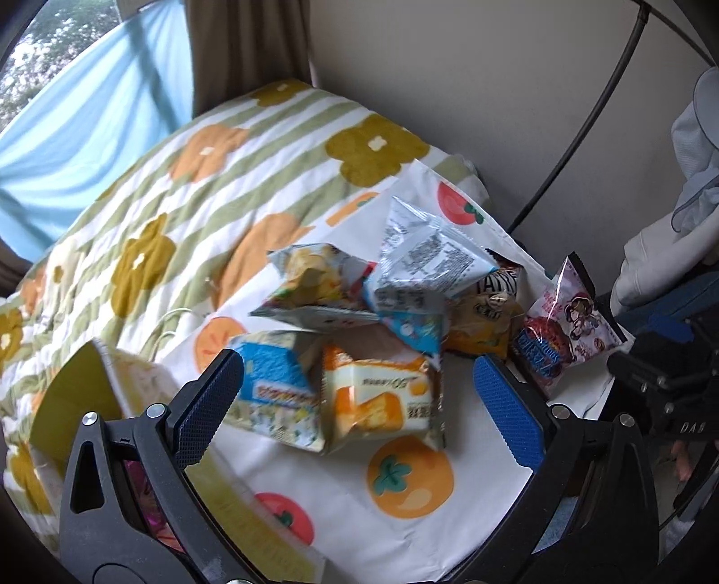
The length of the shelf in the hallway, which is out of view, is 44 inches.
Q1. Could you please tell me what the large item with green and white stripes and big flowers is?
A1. It is a quilt or similar bed covering.

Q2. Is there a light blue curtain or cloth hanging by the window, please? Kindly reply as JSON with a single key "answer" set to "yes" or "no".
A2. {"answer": "yes"}

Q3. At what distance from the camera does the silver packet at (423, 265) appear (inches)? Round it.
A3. 8 inches.

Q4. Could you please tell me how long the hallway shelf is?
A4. The hallway shelf is 44 inches long.

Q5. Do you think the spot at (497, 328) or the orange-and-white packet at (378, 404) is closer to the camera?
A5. The closer one is the orange-and-white packet at (378, 404).

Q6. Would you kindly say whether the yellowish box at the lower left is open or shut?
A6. The yellowish box is open.

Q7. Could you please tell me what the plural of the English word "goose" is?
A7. Geese

